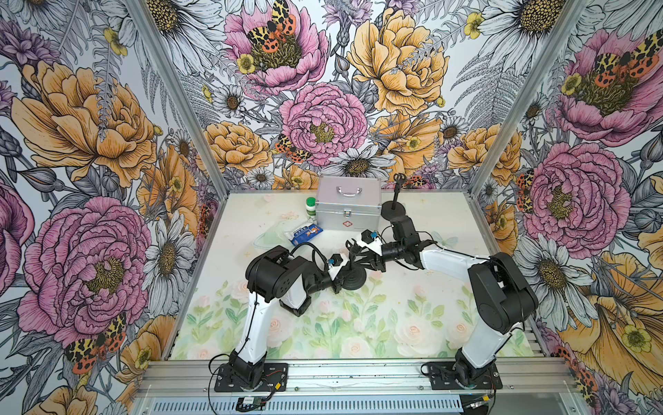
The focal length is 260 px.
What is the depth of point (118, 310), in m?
0.671
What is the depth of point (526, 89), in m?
0.891
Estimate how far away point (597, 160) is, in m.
0.681
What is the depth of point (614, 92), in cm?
63.7
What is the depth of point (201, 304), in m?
0.896
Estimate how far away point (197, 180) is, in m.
1.054
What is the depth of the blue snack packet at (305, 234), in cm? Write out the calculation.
Real size ≈ 12.1 cm
Edge pixels: (292, 242), (318, 226)
Apparent size = √((318 − 292)² + (242 − 226)²) = 31 px
Distance = focal length × real size / apparent size = 260 × 12.1 / 31 = 101.5 cm
